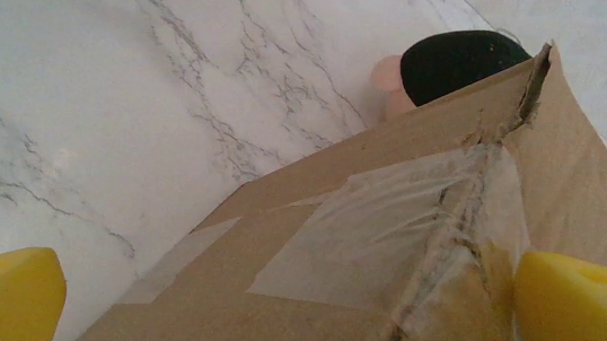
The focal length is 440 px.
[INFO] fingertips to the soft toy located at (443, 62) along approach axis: 0.185 metres
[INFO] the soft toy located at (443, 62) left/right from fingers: right 0.094 metres
